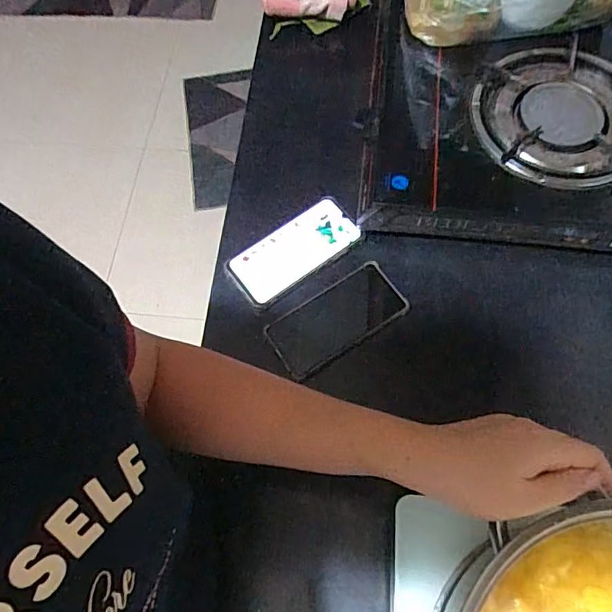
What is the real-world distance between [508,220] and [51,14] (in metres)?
2.328

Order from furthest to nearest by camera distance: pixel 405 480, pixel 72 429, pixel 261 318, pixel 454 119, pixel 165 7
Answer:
pixel 165 7 → pixel 454 119 → pixel 261 318 → pixel 405 480 → pixel 72 429

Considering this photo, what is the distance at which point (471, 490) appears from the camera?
1.052 ft

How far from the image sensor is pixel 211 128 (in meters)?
1.722

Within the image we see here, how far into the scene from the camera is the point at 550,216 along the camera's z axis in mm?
549

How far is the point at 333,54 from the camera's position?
2.582 feet

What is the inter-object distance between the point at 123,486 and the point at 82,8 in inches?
97.68

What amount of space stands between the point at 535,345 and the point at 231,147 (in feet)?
4.472

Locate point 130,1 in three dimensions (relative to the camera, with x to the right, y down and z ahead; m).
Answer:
(-0.725, -1.255, 2.086)

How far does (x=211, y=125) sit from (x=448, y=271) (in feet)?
4.354

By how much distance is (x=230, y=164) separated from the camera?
67.62 inches

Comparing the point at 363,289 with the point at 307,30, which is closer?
the point at 363,289

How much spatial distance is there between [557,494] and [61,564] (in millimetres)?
284

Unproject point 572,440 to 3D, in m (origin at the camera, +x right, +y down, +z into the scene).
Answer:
(0.178, 0.089, 0.336)

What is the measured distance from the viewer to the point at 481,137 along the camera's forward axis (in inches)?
23.28

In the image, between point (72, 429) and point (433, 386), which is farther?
point (433, 386)

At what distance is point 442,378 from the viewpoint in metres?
0.609

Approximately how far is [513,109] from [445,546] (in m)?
0.481

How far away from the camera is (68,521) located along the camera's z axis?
0.730 ft

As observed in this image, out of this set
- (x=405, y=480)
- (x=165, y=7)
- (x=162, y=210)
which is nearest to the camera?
(x=405, y=480)

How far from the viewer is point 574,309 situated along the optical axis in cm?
59.1

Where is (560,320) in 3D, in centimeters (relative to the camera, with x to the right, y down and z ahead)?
(29.8, 1.7, 59.2)
